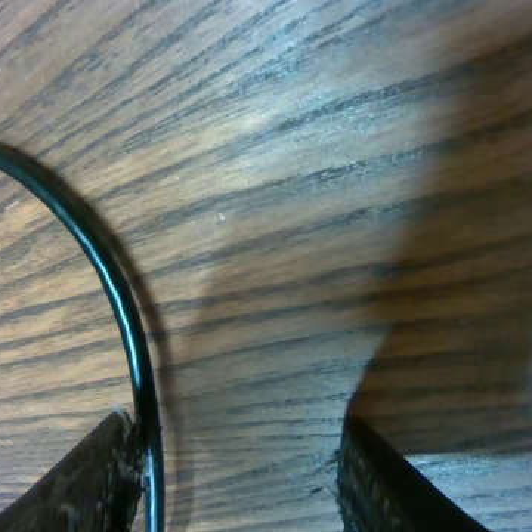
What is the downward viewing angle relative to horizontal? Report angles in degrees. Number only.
62
